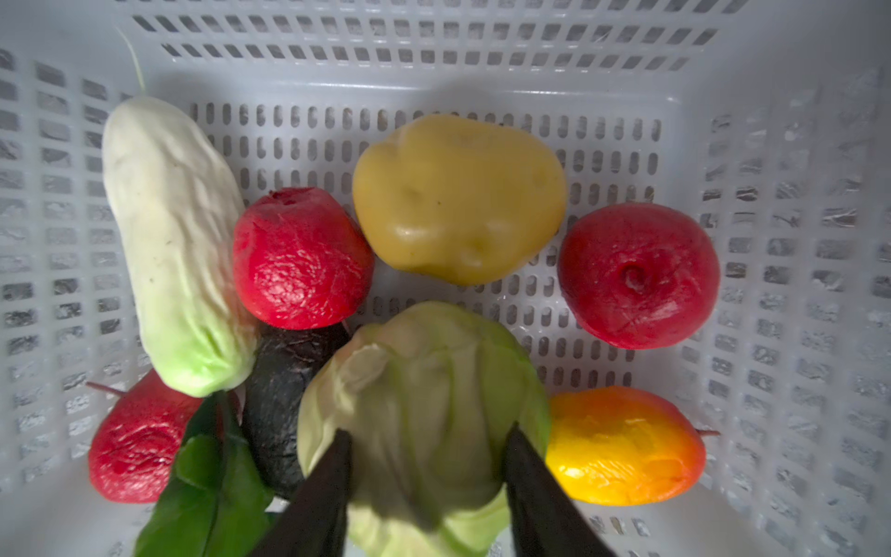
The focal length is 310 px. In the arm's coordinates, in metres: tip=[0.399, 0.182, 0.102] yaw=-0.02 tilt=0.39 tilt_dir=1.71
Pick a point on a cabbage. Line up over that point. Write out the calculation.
Cabbage: at (419, 376)
Going straight down, the gripper lands at: (426, 447)
Gap right in the picture: about -0.002 m
Gap up in the picture: about 0.019 m
Picture right, in the arm's axes = (cos(yaw), sin(yaw)) = (cos(-0.02), sin(-0.02)) = (1.000, -0.020)
Picture up, in the arm's axes = (-sin(yaw), cos(yaw)) = (0.020, 1.000)
Move = gap right * picture right + gap up * picture up = -0.002 * (1.000, -0.020) + 0.019 * (0.020, 1.000) = (-0.002, 0.019) m
Goal = tip + move = (0.399, 0.182) + (-0.002, 0.019) = (0.397, 0.201) m
Distance to move = sqrt((-0.002)^2 + 0.019^2) = 0.019 m
Lined up to begin with (within 0.02 m)? 0.019 < 0.02, so yes
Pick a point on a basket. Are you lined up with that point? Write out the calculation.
Basket: at (434, 38)
Going straight down, the gripper lands at: (426, 447)
Gap right in the picture: about 0.000 m
Gap up in the picture: about 0.140 m
Picture right, in the arm's axes = (cos(yaw), sin(yaw)) = (cos(-0.02), sin(-0.02)) = (1.000, -0.020)
Picture up, in the arm's axes = (-sin(yaw), cos(yaw)) = (0.020, 1.000)
Move = gap right * picture right + gap up * picture up = 0.000 * (1.000, -0.020) + 0.140 * (0.020, 1.000) = (0.003, 0.140) m
Goal = tip + move = (0.399, 0.182) + (0.003, 0.140) = (0.402, 0.322) m
Distance to move = sqrt(0.003^2 + 0.140^2) = 0.140 m
Lined up (within 0.02 m)? 0.140 >= 0.02, so no
